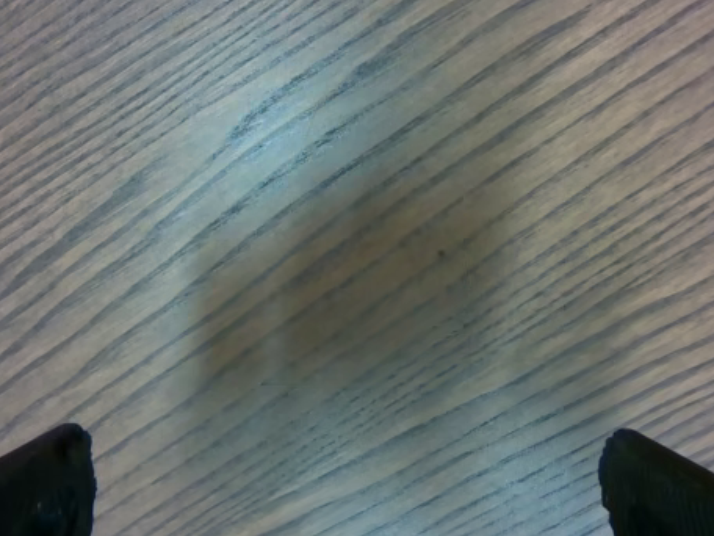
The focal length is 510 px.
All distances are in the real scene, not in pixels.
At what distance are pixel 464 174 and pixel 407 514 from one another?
0.122 metres

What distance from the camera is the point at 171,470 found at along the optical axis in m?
0.180

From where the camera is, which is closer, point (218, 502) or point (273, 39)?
point (273, 39)

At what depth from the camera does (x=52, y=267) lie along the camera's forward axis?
0.548 feet

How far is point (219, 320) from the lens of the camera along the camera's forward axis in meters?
0.171

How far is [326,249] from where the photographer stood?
0.548 feet

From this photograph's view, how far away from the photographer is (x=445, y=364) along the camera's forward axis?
0.174 m

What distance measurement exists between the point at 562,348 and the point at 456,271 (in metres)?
0.046

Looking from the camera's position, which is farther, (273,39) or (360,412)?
(360,412)

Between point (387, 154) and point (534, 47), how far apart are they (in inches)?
2.21

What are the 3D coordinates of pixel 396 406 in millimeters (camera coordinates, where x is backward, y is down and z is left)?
(-176, 48, -14)

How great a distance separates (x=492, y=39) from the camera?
15.6 centimetres

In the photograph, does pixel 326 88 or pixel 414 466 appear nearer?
pixel 326 88

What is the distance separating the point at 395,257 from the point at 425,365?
39 mm

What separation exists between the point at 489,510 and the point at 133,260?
0.152 metres

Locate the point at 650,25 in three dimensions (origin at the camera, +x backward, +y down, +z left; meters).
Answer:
(-0.156, -0.075, -0.091)

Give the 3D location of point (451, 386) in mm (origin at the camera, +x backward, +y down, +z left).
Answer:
(-175, 41, -33)

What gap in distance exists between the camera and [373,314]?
0.560ft

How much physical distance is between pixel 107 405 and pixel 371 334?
0.095m

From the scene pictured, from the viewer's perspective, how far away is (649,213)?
0.544ft

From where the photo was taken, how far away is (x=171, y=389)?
0.175 m
